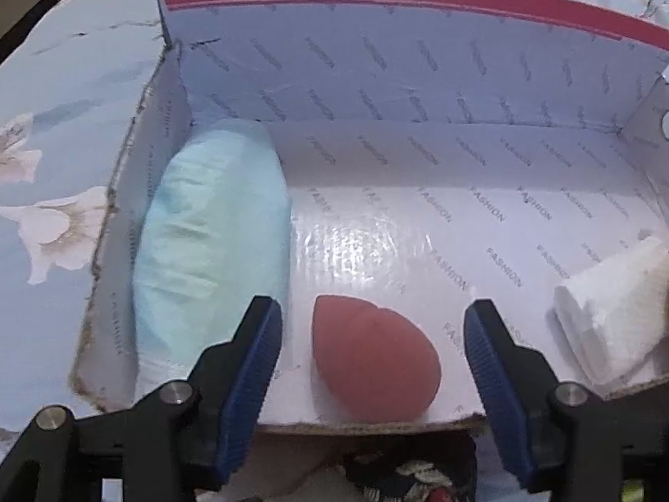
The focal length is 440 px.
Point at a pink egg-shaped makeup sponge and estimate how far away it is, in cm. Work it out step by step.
Position in the image: (374, 361)
Edges: (311, 359), (439, 359)
Size in the image = 439 − 311 = 128 px
Real size ≈ 4.3 cm
Distance from the camera = focal length × real size / size in the image = 440 × 4.3 / 128 = 14.8 cm
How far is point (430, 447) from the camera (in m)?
0.122
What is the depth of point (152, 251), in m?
0.152
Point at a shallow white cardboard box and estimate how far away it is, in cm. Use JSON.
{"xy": [531, 163], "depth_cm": 23.5}
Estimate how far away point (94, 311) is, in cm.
12.1
